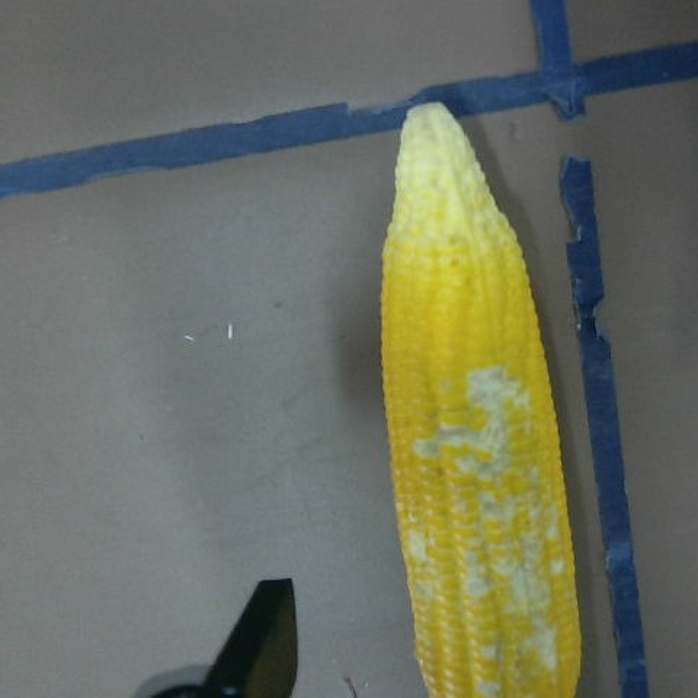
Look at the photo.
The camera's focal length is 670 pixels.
> Would a 30 mm advance of the TCP along its approach vector fall short of the corn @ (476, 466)? (yes/no)
No
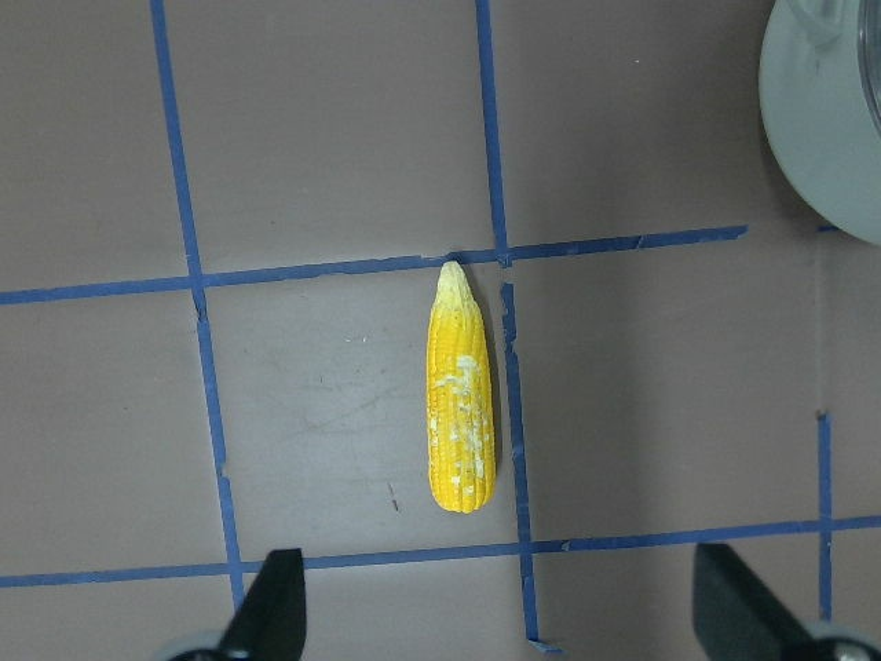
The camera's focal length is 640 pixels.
> Would a 190 mm advance of the TCP along its approach vector fall short of the corn? (yes/no)
Yes
